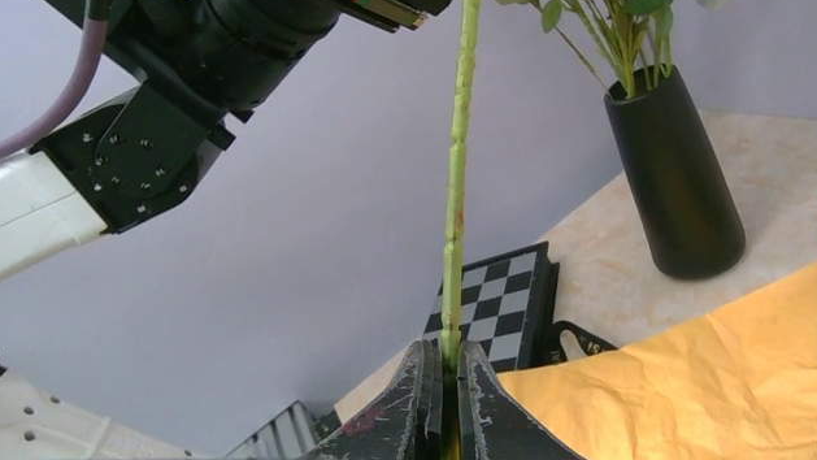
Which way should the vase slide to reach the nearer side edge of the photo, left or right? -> right
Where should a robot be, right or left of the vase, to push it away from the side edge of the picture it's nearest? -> right
